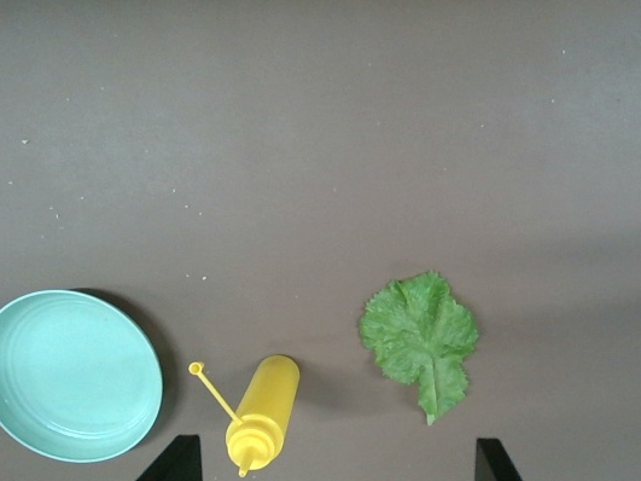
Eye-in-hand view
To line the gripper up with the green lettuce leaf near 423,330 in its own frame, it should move 6.7 centimeters to the right and 3.4 centimeters down.
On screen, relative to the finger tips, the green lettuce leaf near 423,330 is higher.
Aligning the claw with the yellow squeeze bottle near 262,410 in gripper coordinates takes 8.1 centimeters to the left and 7.8 centimeters down.
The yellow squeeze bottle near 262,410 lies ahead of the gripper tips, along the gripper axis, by 22.5 centimeters.
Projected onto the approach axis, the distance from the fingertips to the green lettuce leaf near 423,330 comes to 33.2 centimeters.
